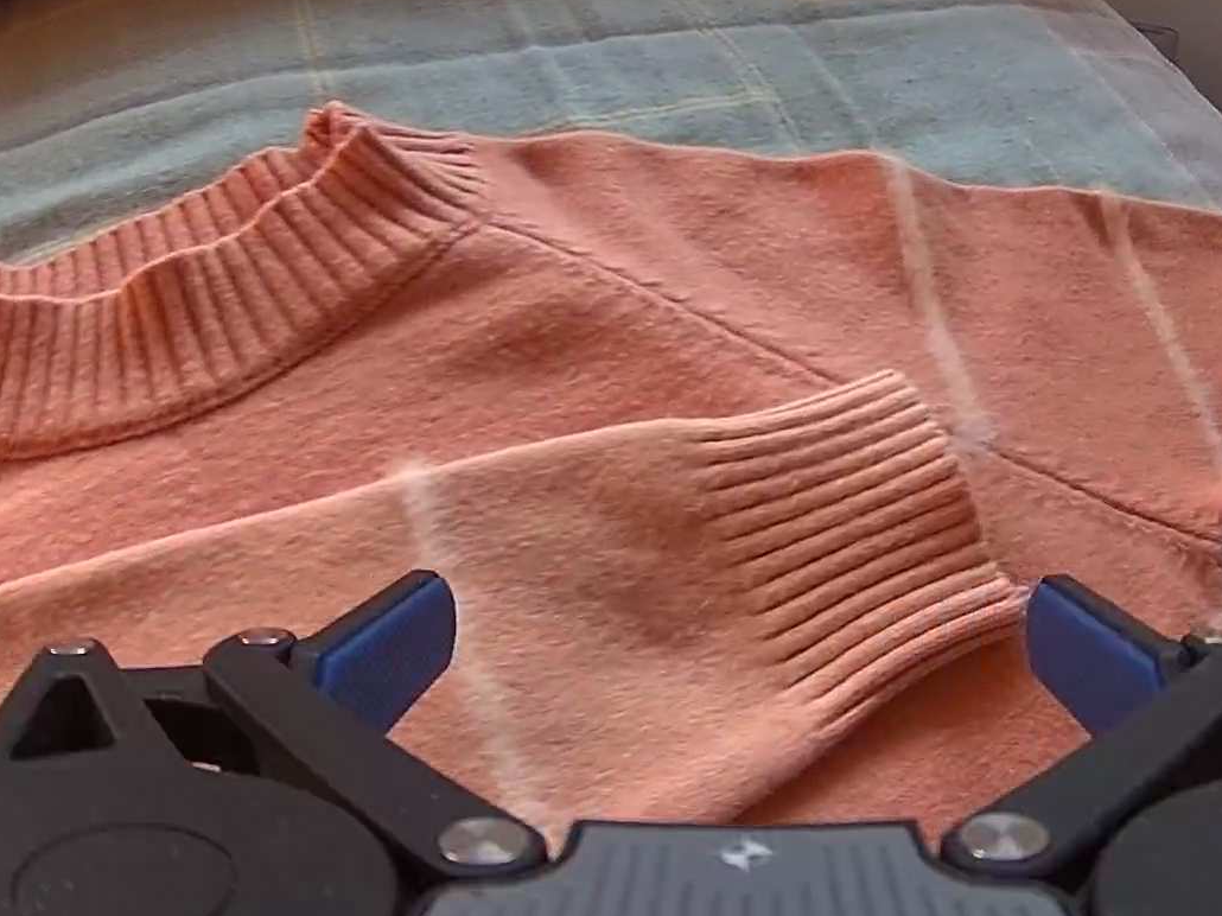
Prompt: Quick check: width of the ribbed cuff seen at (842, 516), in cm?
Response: 5.9cm

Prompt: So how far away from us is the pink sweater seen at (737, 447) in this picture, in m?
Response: 0.203m

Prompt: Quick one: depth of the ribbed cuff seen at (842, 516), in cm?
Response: 20.1cm

